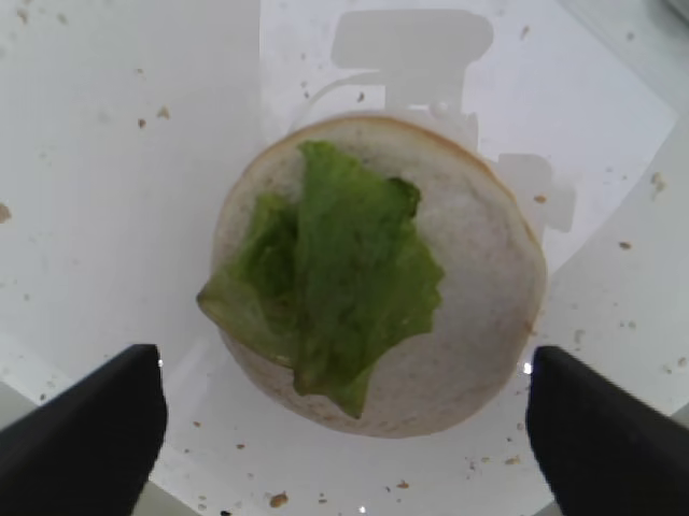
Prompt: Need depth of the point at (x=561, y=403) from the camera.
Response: Roughly 10.3 centimetres

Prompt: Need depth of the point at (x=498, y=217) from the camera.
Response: Roughly 13.5 centimetres

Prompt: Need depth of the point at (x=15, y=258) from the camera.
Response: Roughly 17.3 centimetres

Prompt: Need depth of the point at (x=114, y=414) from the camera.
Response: Roughly 9.7 centimetres

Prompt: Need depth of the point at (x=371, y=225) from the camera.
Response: Roughly 12.6 centimetres

